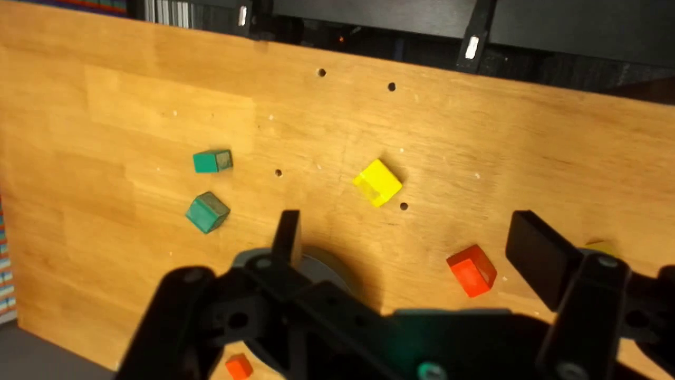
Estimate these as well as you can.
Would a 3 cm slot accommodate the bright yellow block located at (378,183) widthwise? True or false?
false

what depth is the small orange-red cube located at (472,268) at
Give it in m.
I'd estimate 0.398 m.

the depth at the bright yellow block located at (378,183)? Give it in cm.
About 40.3 cm from the camera.

